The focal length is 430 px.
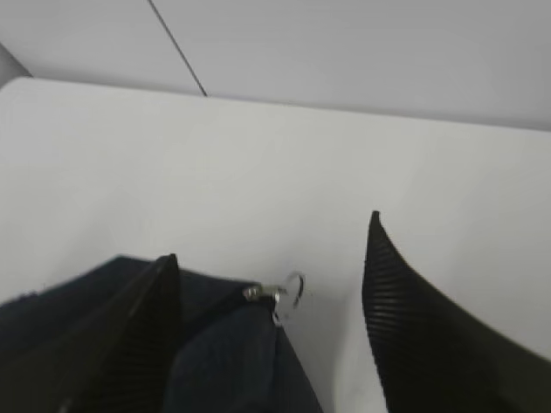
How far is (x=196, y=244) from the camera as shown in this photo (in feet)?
1.279

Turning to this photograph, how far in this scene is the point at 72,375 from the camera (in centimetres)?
6.7

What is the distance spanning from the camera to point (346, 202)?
0.366m

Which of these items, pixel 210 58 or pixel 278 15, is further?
pixel 210 58

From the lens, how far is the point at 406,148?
375 mm

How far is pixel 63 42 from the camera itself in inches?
22.27

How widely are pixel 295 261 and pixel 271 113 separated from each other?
180mm

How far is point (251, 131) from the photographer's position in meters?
0.449

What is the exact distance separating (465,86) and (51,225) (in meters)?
0.430

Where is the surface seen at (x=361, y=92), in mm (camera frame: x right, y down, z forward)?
(85, -111, 415)

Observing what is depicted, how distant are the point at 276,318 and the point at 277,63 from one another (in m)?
0.249

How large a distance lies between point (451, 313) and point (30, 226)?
19.38 inches

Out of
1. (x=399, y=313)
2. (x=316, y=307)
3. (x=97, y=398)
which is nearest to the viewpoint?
(x=97, y=398)

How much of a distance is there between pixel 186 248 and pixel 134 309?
30.8 cm

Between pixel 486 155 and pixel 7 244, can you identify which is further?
pixel 7 244

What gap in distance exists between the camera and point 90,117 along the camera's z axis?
55.5cm

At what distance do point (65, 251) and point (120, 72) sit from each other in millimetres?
259

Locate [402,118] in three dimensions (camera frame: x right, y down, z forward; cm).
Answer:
(11.8, -8.2, 39.4)

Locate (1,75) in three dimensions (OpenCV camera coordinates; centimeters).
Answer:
(-43.1, -20.6, 67.3)

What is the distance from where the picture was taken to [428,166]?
359mm

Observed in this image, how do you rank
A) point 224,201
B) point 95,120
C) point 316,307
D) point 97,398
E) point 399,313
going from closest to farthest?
point 97,398 < point 399,313 < point 316,307 < point 224,201 < point 95,120

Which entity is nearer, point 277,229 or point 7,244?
point 277,229

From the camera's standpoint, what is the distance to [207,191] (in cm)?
42.2
